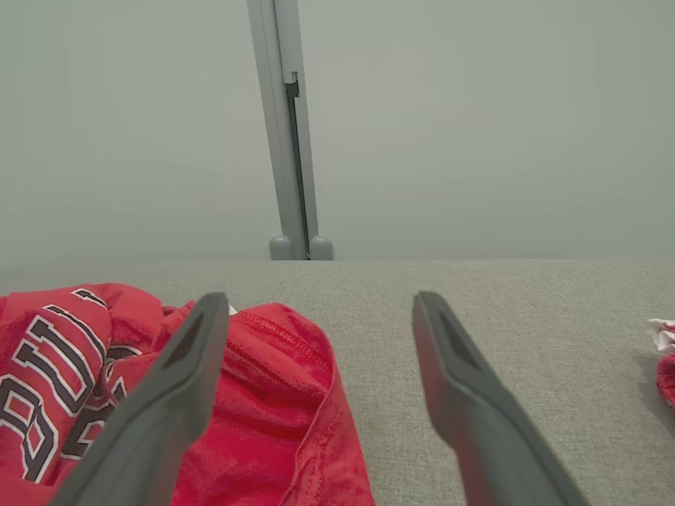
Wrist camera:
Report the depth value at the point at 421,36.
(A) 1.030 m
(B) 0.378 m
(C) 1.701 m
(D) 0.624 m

(D) 0.624 m

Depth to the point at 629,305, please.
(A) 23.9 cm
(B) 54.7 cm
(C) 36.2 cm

(C) 36.2 cm

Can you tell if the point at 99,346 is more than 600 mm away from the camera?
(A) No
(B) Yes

(A) No

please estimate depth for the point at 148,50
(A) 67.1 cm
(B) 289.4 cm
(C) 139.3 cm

(A) 67.1 cm

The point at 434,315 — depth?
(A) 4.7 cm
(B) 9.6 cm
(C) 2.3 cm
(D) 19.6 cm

(B) 9.6 cm

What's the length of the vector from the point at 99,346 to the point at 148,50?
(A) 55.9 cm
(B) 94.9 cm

(A) 55.9 cm

